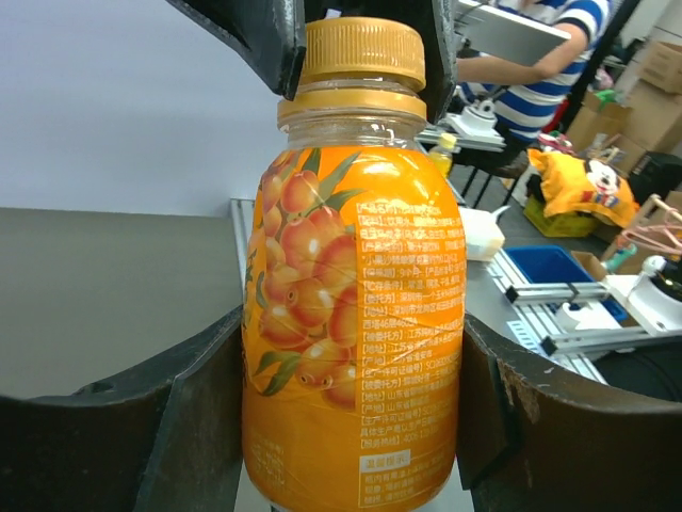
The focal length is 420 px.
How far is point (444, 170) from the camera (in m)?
0.783
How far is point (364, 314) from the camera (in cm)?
9.0
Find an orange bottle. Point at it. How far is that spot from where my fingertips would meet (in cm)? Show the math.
Where the fingertips would meet: pixel (349, 310), depth ≈ 14.9 cm
Orange bottle: pixel (354, 309), depth ≈ 9.0 cm
Forward = object depth − fingertip depth = 9.0 − 14.9 = -5.9 cm
Right of the fingertips ≈ 0.1 cm
Down from the fingertips ≈ -0.8 cm
Straight-line distance = √(forward² + right² + down²) = √((-5.9)² + 0.1² + (-0.8)²) = 6.0 cm
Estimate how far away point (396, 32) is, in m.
0.098
